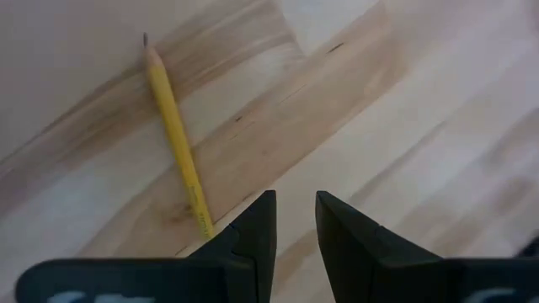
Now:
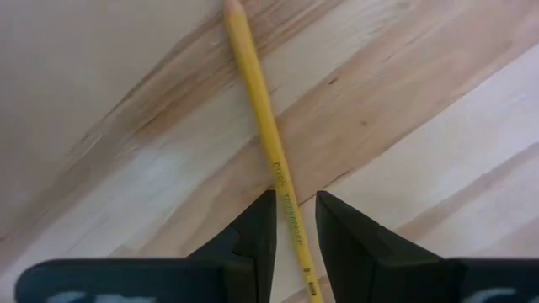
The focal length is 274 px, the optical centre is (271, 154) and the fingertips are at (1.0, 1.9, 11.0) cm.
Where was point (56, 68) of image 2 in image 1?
out of view
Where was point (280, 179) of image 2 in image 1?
[195, 200]
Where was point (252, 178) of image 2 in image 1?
[171, 200]
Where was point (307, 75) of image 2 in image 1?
[217, 114]
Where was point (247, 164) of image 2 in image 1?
[166, 187]
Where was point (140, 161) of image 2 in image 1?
[61, 186]
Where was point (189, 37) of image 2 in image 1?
[114, 80]
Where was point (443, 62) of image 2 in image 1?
[320, 107]
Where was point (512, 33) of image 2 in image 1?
[367, 86]
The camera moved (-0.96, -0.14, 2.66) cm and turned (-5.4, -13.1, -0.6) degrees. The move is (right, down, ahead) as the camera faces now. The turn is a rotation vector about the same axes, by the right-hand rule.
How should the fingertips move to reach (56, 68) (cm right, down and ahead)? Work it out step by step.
Match in image 1: out of view, so can't triangulate
Depth: about 9.8 cm
Right of the camera: about -7.9 cm
Down from the camera: about -3.1 cm
From the fingertips = (right, down, depth) - fingertips = (-7.9, -3.1, 9.8) - (1.0, 1.9, 11.0) = (-8.9, -5.0, -1.2) cm
Is that point where the fingertips would close? no
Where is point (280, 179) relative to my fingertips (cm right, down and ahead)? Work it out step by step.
Match in image 1: (195, 200)
Lens distortion: small
Corrected for the turn = (195, 200) rotated by (5.4, 13.1, 0.6) degrees = (260, 172)
Shift in x = 260 - 280 = -20 px
Pixels from centre = 260 - 271 = -11 px
Depth = (focal length * move right - pixels from centre * move ahead) / shift = (274 * (-0.96) - (-11) * 2.66) / (-20) = (-263.04 - (-29.26)) / (-20) = -233.78 / (-20) = 11.7 cm
Right of the camera = (x - centre x) * depth / focal length = (280 - 271) * 11.7 / 274 = 0.4 cm
Down from the camera = (y - centre y) * depth / focal length = (179 - 154) * 11.7 / 274 = 1.1 cm
From the fingertips = (right, down, depth) - fingertips = (0.4, 1.1, 11.7) - (1.0, 1.9, 11.0) = (-0.6, -0.8, 0.7) cm
Is that point where the fingertips would close? maybe
